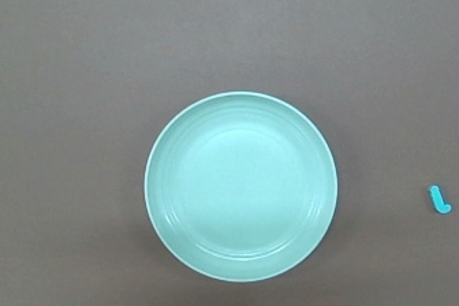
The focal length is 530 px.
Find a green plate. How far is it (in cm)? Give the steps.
Pixel: (242, 175)
Opposite edges: (145, 186), (336, 186)
Apparent span = 336 - 145 = 191 px
Physical span ≈ 19.7 cm
Distance = focal length · physical span / apparent span = 530 · 19.7 / 191 = 54.7 cm
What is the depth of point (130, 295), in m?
0.590
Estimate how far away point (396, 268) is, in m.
0.581
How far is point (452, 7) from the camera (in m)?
0.535
